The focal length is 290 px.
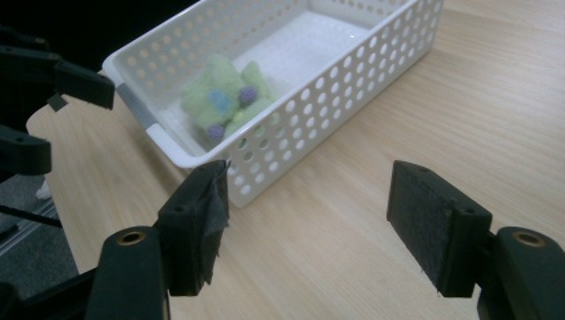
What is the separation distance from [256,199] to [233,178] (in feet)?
0.149

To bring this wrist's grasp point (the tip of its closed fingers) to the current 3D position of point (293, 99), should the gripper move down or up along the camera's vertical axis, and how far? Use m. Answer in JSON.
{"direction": "up", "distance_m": 0.049}

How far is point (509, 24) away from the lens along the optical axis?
299mm

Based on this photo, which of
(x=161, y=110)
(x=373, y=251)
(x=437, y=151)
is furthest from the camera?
(x=161, y=110)

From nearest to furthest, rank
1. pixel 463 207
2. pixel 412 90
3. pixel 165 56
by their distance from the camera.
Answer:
pixel 463 207 < pixel 412 90 < pixel 165 56

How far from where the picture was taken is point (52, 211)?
1218 millimetres

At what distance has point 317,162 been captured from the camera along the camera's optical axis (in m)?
0.260

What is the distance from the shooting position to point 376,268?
0.198 meters

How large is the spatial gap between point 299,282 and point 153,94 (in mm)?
268

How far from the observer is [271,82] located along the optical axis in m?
0.341

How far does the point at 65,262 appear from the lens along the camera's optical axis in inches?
41.35

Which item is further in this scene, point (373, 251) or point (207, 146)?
point (207, 146)

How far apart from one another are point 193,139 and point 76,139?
0.181m

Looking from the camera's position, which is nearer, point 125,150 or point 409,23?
point 409,23

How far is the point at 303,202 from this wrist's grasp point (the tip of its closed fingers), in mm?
132

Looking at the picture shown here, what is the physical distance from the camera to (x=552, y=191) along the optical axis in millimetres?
198

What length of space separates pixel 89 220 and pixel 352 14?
38.1cm

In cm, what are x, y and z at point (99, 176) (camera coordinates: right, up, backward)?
(-20.3, -1.9, -32.0)

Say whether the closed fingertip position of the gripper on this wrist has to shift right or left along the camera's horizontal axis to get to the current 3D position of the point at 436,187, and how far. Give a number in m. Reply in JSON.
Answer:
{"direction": "right", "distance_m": 0.032}

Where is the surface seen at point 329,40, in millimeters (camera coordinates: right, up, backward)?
(59, 148, -359)

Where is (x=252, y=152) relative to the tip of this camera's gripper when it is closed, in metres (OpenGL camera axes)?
(-0.030, 0.012, -0.100)

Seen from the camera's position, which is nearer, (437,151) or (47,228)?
(437,151)

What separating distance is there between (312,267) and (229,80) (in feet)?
0.577

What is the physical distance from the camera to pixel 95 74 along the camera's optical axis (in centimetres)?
21.6

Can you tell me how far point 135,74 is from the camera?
31.8 cm

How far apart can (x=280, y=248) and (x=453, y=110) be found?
0.636 feet

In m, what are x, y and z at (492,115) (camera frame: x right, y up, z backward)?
(0.179, 0.038, -0.244)
